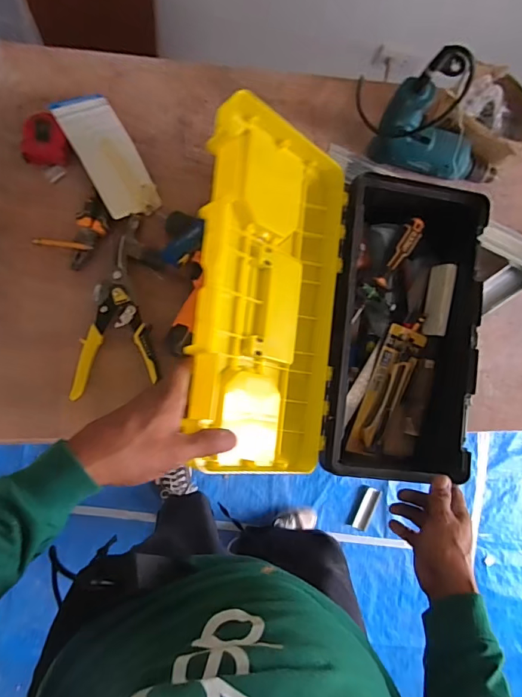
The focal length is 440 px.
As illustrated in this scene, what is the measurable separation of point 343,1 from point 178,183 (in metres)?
1.772

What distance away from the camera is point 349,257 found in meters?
0.591

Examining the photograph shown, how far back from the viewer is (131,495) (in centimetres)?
129.8

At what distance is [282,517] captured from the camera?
1.286m

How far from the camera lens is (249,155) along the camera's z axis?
529 millimetres

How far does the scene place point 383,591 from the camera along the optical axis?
1354 millimetres

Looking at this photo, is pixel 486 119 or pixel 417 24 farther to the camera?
pixel 417 24

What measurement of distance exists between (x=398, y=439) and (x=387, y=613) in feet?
3.209

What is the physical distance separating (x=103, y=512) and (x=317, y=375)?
97.9 cm

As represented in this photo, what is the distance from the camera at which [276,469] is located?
530mm

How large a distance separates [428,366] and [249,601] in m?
0.442

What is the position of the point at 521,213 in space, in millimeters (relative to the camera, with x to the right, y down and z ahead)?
(448, -229, 807)

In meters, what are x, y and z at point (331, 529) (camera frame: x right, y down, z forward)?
(0.223, 0.582, 1.368)

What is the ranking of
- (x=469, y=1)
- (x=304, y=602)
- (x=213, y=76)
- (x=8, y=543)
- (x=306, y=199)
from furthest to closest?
(x=469, y=1)
(x=213, y=76)
(x=306, y=199)
(x=304, y=602)
(x=8, y=543)

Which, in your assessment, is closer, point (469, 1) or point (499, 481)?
point (499, 481)

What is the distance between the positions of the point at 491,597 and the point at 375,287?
1.308 metres

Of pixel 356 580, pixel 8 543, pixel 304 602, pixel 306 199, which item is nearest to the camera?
pixel 8 543

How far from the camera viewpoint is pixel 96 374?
641 mm

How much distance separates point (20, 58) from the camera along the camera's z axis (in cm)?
68.0

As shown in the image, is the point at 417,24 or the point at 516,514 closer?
the point at 516,514

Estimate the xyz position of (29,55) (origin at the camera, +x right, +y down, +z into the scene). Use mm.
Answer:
(-343, -428, 680)

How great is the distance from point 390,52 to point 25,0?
87.5cm

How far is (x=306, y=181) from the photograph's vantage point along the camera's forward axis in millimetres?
605
